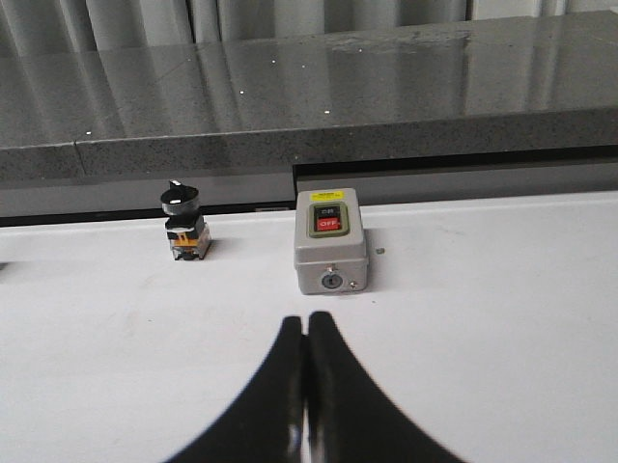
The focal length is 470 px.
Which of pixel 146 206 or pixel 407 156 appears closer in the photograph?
pixel 407 156

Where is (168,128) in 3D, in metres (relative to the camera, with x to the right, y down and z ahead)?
(-0.147, -0.098, 0.512)

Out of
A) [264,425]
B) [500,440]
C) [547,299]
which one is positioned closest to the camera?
[264,425]

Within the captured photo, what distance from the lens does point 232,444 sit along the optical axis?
0.063 m

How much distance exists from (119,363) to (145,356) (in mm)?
18

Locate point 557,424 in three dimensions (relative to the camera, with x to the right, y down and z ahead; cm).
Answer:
(14.4, 11.7, 27.4)

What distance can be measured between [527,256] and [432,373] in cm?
16.5

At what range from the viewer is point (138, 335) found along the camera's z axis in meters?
0.372

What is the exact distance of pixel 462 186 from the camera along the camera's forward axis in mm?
513

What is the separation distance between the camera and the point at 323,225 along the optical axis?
394 mm

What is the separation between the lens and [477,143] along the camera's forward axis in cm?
47.7

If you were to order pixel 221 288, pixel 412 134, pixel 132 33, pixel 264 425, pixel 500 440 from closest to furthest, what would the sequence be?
1. pixel 264 425
2. pixel 500 440
3. pixel 221 288
4. pixel 412 134
5. pixel 132 33

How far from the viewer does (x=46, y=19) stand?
3.532 feet

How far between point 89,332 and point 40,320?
0.051m

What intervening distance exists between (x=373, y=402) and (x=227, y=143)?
1.435 ft

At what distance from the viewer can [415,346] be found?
1.101ft

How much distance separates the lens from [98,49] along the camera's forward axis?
1071 mm

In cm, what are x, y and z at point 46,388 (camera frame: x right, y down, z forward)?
(-18.0, 11.7, 33.3)

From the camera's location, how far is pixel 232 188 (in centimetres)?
52.5

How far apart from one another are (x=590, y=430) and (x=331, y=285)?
0.634ft

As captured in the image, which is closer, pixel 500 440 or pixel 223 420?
pixel 223 420

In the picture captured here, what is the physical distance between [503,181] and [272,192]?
24.8 centimetres

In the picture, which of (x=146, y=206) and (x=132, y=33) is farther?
(x=132, y=33)
